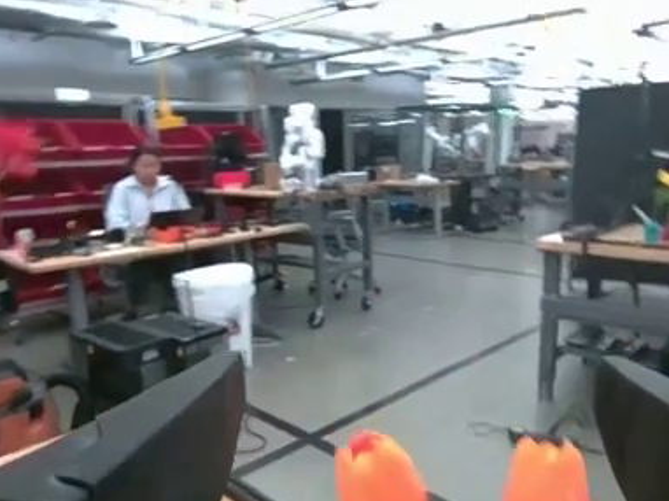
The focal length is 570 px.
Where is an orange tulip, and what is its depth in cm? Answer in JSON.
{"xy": [384, 494], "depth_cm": 22.1}
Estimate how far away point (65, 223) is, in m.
3.986
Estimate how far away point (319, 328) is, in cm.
396.7
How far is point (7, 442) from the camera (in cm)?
194.3
